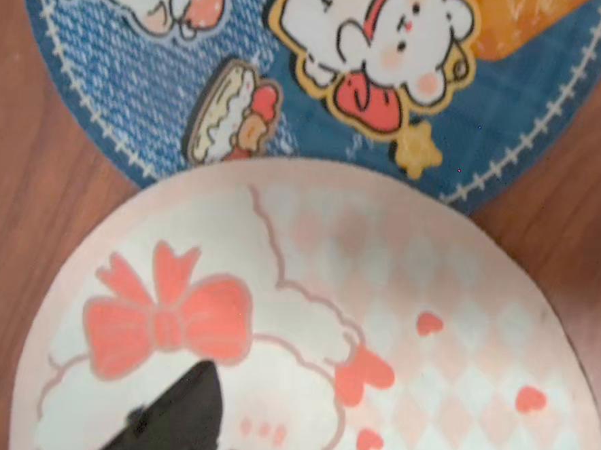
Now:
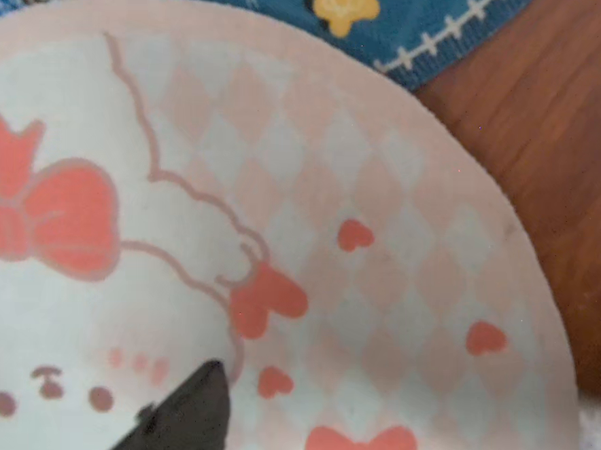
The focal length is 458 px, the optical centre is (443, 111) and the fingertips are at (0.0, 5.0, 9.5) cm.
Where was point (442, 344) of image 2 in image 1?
[498, 405]
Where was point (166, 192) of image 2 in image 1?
[288, 296]
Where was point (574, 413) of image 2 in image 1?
out of view
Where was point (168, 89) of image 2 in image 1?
[292, 222]
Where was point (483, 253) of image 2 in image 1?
[525, 333]
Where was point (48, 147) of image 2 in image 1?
[201, 266]
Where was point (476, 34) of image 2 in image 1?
[512, 173]
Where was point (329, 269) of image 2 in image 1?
[410, 349]
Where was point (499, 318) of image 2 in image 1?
[540, 383]
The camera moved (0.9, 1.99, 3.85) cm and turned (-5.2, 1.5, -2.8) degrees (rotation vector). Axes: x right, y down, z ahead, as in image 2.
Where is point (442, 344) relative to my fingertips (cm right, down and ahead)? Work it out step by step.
In image 1: (498, 405)
Lens distortion: small
Corrected for the turn = (498, 405) rotated by (5.2, -1.5, 2.8) degrees = (471, 351)
Parallax in x = 471 − 442 = 29 px
Pixels from centre = 471 − 443 = 28 px
Depth = (focal length × move right − pixels from centre × move ahead) / parallax = (458 × 0.9 − 28 × 3.85) / 29 = (412.2 − 107.8) / 29 = 304.4 / 29 = 10.5 cm
Right of the camera ≈ 0.0 cm
Down from the camera ≈ 5.0 cm
Offset = (right, down, depth) − fingertips = (0.0, 5.0, 10.5) − (0.0, 5.0, 9.5) = (0.0, 0.0, 1.0) cm
Would the fingertips close on that exact spot? maybe
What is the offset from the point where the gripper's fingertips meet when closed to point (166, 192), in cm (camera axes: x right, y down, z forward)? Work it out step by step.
In image 1: (288, 296)
Lens distortion: small
Corrected for the turn = (288, 296) rotated by (5.2, -1.5, 2.8) degrees = (272, 243)
Parallax in x = 272 − 166 = 106 px
Pixels from centre = 272 − 443 = -171 px
Depth = (focal length × move right − pixels from centre × move ahead) / parallax = (458 × 0.9 − (-171) × 3.85) / 106 = (412.2 − (-658.35)) / 106 = 1070.55 / 106 = 10.1 cm
Right of the camera = (x − centre x) × depth / focal length = (166 − 443) × 10.1 / 458 = -6.1 cm
Down from the camera = (y − centre y) × depth / focal length = (192 − 111) × 10.1 / 458 = 1.8 cm
Offset = (right, down, depth) − fingertips = (-6.1, 1.8, 10.1) − (0.0, 5.0, 9.5) = (-6.1, -3.2, 0.6) cm
Would the fingertips close on that exact spot? no
